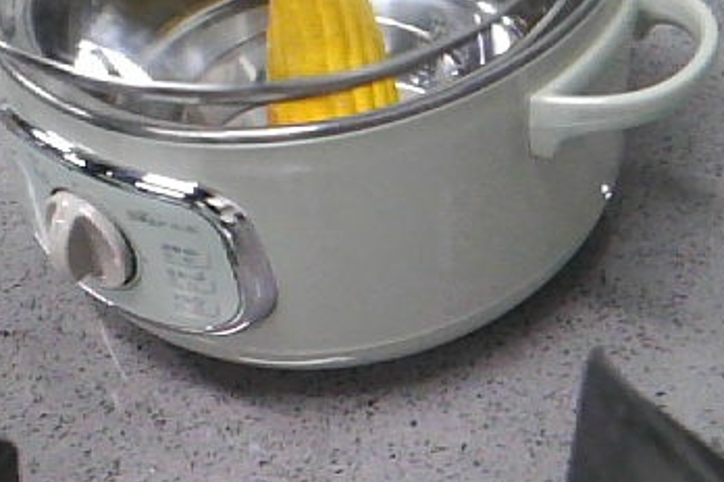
[request] Reading the objects left to right like words in a sentence, does the corn at pixel [325, 32] come before or after the pot side handle at pixel [560, 115]?
A: after
B: before
[reply] B
[request] If someone named the wrong side of the corn at pixel [325, 32] for the pot side handle at pixel [560, 115] from the camera's view, which side would a correction say: right or left?
A: left
B: right
[reply] B
[request] If you slide a sheet of paper down over the printed photo from its top edge, which of the pot side handle at pixel [560, 115] or the corn at pixel [325, 32] gets hidden first?
A: the pot side handle
B: the corn
[reply] B
